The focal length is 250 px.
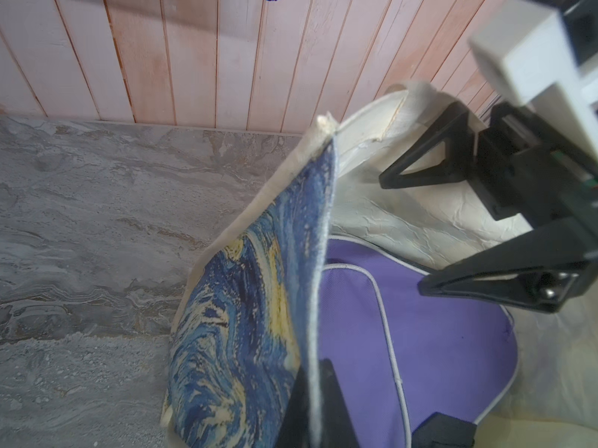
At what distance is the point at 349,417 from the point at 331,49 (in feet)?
1.73

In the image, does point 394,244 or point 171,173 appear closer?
point 394,244

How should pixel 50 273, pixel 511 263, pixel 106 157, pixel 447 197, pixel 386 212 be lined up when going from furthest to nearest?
pixel 106 157 > pixel 50 273 > pixel 386 212 > pixel 447 197 > pixel 511 263

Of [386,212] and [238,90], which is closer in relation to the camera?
[386,212]

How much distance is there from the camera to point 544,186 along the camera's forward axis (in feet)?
0.39

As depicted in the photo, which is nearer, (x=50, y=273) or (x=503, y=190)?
(x=503, y=190)

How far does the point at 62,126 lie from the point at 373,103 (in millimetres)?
493

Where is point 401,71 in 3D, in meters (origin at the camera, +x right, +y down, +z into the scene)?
(0.223, -0.308, 0.531)

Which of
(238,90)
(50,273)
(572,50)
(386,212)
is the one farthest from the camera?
(238,90)

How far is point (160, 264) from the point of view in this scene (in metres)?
0.35

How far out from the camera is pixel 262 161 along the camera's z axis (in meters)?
0.49

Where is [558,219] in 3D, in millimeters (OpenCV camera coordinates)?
(128, -2, 115)

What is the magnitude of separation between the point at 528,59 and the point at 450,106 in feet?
0.27

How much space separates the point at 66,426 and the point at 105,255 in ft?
0.55

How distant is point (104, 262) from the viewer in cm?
33.2

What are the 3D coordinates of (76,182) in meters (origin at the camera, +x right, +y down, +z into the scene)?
(-0.309, -0.054, 0.376)

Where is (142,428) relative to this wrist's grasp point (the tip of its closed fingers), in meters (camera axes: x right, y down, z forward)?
(-0.165, 0.143, 0.169)

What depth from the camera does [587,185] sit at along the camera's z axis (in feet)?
0.35

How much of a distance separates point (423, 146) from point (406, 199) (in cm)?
5.3

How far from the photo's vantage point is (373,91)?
0.55 metres

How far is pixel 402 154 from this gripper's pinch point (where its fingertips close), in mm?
156

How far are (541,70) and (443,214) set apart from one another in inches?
5.33

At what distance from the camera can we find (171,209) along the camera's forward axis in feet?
1.28

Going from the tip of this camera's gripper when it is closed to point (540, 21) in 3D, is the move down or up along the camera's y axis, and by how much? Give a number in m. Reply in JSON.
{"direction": "up", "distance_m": 0.119}

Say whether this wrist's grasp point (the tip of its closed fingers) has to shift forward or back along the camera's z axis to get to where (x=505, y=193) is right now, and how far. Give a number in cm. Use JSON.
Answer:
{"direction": "forward", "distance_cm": 6.6}

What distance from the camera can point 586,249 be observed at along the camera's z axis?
9.6 centimetres

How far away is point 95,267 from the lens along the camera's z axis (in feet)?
1.07
